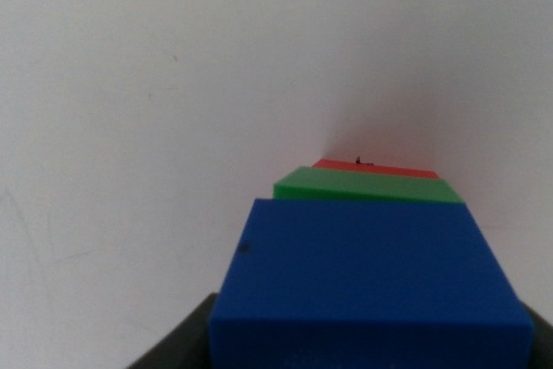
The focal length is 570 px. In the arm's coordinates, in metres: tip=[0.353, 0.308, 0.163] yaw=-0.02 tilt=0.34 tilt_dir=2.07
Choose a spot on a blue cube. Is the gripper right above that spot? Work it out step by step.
Blue cube: pixel (365, 272)
Spot straight below the gripper: (360, 335)
Error right in the image ~ 0.001 m
Error up in the image ~ 0.013 m
Image right, in the arm's axes = (cos(yaw), sin(yaw)) = (cos(-0.02), sin(-0.02)) = (1.000, -0.020)
Image up, in the arm's axes = (-sin(yaw), cos(yaw)) = (0.020, 1.000)
Move = error right * image right + error up * image up = 0.001 * (1.000, -0.020) + 0.013 * (0.020, 1.000) = (0.001, 0.013) m
Target = tip + move = (0.353, 0.308) + (0.001, 0.013) = (0.354, 0.321) m
Distance to move = sqrt(0.001**2 + 0.013**2) = 0.013 m
Lined up (within 0.02 m)? 0.013 < 0.02, so yes
